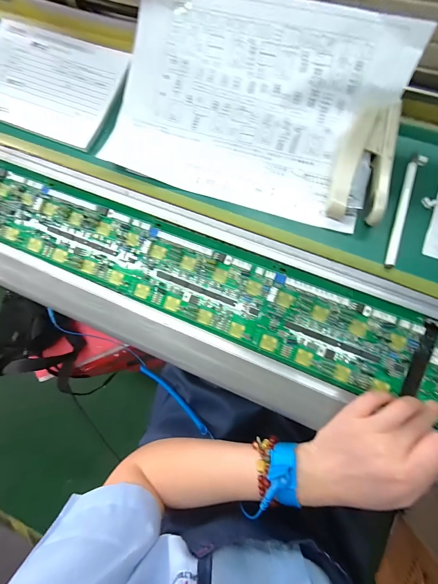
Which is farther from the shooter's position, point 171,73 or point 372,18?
point 171,73

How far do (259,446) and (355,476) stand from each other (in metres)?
0.090

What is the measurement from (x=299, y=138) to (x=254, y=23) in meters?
0.122

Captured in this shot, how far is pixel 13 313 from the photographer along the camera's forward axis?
20.87 inches

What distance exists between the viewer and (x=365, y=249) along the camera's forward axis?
27.5 cm

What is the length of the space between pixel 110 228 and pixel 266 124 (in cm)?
22.0

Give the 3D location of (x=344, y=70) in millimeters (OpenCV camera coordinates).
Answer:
(126, -223, 269)

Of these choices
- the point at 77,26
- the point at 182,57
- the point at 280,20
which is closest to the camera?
the point at 280,20

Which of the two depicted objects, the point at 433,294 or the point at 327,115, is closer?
the point at 433,294

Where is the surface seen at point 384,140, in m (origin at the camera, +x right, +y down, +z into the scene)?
(0.160, -0.147, 0.258)

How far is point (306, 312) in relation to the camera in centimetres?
28.7

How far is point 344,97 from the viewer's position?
283 millimetres

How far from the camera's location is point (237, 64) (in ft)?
0.966

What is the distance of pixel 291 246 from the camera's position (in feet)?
0.937

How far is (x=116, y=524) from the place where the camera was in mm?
226

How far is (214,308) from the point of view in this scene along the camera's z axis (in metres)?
0.301

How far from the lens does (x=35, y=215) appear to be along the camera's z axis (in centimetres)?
34.1

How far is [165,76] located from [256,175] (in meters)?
0.157

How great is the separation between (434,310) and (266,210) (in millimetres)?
197

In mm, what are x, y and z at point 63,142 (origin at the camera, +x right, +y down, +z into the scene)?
(-192, -184, 329)

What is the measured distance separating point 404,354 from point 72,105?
0.480 meters

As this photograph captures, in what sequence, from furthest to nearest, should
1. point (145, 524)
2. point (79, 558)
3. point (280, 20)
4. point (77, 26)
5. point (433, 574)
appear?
point (433, 574), point (77, 26), point (280, 20), point (145, 524), point (79, 558)

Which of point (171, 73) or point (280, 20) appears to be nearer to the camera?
point (280, 20)
